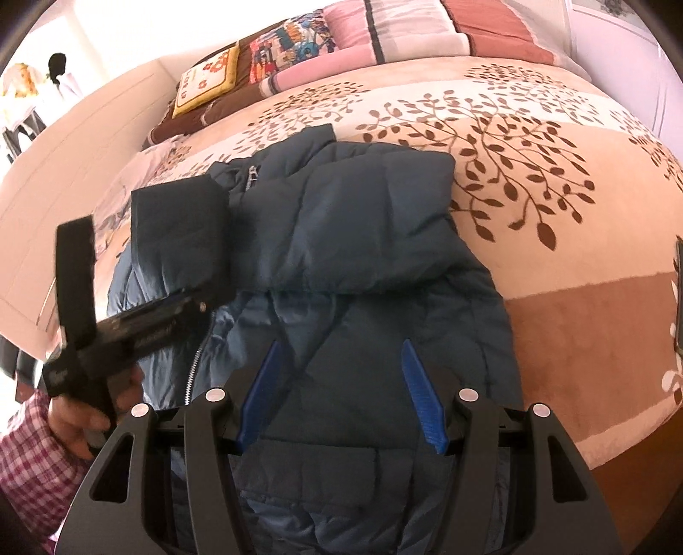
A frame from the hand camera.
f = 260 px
At which pixel can you see a sleeve, and how far away, in millimetres?
(x=179, y=230), 233 mm

Where in the image can you see the dark teal puffer jacket?
(x=363, y=265)

